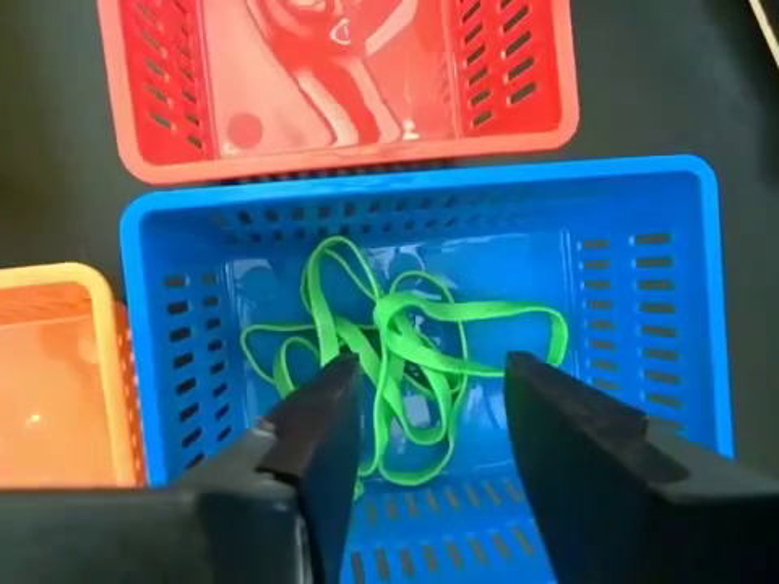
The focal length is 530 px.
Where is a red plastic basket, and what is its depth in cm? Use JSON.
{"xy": [266, 86], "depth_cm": 17.9}
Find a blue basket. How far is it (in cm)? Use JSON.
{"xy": [580, 236], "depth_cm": 19.0}
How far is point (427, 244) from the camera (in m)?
0.188
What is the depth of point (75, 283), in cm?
12.3
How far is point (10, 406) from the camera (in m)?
0.171
